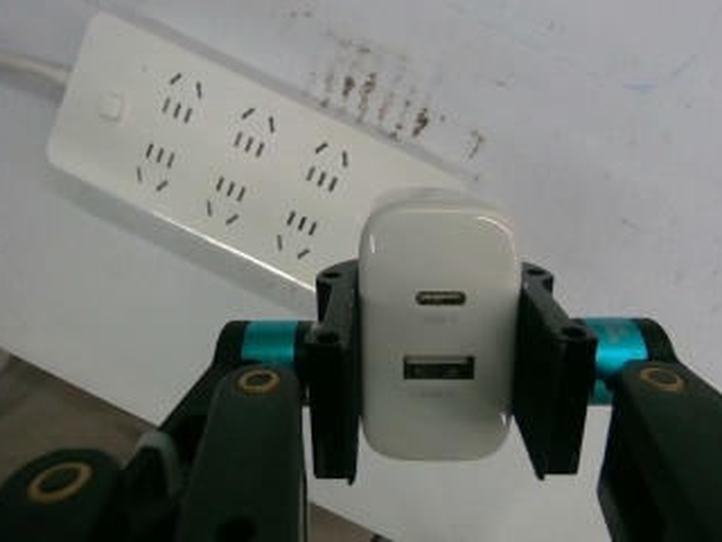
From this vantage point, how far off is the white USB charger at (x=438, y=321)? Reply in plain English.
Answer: From the viewpoint of this photo, the white USB charger at (x=438, y=321) is 9.6 centimeters away.
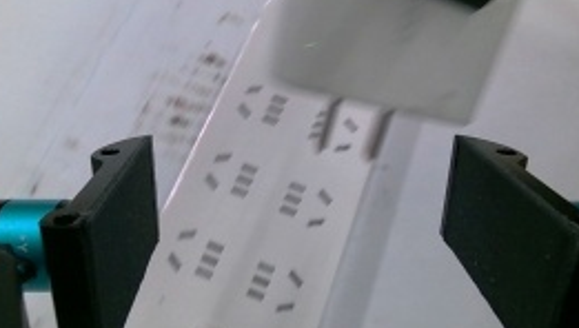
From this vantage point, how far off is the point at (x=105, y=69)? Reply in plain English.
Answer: From the viewpoint of this photo, the point at (x=105, y=69) is 27.9 centimeters away.
